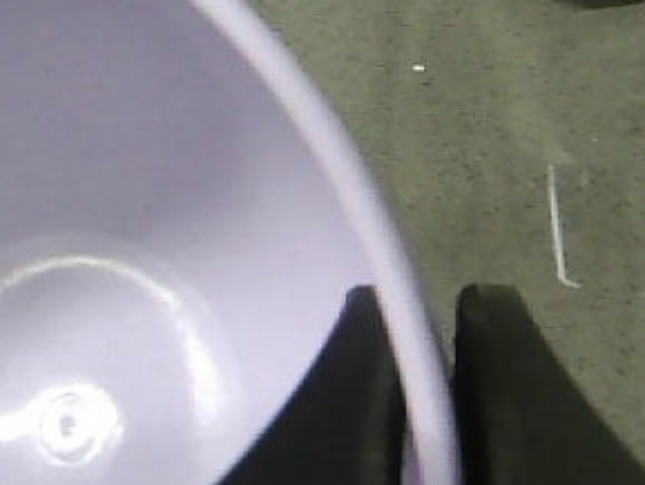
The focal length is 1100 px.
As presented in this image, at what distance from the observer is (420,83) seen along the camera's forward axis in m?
0.81

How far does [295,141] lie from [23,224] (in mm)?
54

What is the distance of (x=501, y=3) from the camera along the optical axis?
0.87 metres

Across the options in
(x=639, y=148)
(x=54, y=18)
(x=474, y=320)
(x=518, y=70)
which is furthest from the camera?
(x=518, y=70)

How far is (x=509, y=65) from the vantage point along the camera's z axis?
80.5 centimetres

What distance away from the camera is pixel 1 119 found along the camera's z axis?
16.7 cm

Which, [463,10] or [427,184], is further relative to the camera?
[463,10]

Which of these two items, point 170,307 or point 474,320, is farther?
point 170,307

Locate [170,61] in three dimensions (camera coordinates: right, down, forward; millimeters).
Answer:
(-21, -25, 150)

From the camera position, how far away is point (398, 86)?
2.659 feet

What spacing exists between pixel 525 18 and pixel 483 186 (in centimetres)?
20.3

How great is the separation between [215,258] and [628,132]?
1.972ft

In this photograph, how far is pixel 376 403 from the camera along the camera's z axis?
0.09 m

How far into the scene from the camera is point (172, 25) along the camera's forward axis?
14.3cm

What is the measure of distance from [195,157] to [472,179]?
571mm

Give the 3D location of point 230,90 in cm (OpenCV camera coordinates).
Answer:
(-1.2, -2.0, 14.8)

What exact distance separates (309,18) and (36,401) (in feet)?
2.47

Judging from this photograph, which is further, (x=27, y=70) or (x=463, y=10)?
(x=463, y=10)

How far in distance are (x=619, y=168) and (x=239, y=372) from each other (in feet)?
1.87

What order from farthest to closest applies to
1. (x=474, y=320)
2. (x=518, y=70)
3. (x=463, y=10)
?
(x=463, y=10)
(x=518, y=70)
(x=474, y=320)

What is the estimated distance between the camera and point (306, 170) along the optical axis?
14.8 centimetres

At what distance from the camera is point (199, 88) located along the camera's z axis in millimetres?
152

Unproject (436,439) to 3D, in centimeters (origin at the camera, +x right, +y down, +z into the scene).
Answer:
(1.0, 1.7, 9.8)
